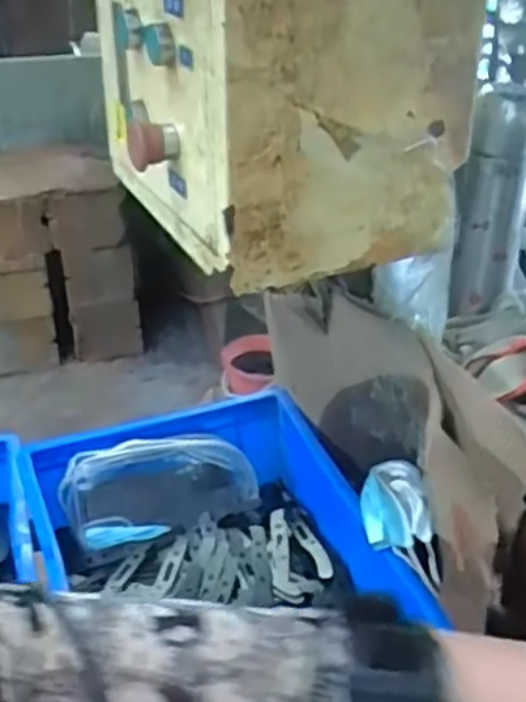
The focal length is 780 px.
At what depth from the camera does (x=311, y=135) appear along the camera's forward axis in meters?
0.53

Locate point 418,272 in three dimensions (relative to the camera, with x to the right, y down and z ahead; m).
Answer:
(0.129, -0.065, 0.641)

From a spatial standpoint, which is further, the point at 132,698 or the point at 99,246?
the point at 99,246

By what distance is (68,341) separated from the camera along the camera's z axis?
2.52m

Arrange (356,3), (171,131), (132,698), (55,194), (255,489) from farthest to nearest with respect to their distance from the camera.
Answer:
(55,194), (255,489), (171,131), (356,3), (132,698)

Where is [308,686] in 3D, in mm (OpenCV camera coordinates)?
(16, 118, 283)

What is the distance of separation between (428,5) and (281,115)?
12.8cm

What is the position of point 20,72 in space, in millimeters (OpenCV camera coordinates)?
(-810, -927, 2566)

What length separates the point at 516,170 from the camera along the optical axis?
67.4 cm

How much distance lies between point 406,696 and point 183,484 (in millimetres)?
613

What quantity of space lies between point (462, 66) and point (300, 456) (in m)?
0.48

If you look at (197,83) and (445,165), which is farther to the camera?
(445,165)

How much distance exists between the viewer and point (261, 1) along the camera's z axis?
0.47 meters

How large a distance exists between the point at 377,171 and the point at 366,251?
65 mm

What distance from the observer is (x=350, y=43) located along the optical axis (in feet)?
1.67

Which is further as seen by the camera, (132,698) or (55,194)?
(55,194)

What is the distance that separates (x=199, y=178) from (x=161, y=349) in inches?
76.96

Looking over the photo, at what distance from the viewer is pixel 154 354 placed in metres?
2.51

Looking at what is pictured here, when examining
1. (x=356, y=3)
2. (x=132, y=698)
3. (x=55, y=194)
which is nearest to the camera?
(x=132, y=698)

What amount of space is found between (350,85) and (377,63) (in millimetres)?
26

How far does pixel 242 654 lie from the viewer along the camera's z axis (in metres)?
0.29

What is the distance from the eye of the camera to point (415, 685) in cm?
28.8

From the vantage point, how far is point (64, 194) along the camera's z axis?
216.8cm
